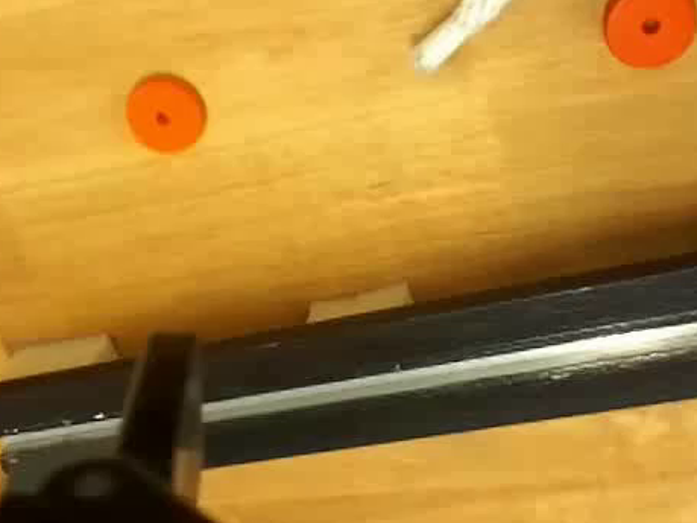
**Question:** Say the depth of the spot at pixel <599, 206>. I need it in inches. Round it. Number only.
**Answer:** 21

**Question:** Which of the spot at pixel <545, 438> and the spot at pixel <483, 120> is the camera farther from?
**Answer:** spot at pixel <545, 438>

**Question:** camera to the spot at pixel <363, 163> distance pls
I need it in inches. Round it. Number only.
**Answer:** 21

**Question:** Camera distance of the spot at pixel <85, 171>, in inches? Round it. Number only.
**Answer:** 22

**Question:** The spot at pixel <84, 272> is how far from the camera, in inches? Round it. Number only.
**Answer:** 23

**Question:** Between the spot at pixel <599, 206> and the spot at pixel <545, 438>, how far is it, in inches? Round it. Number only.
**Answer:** 6

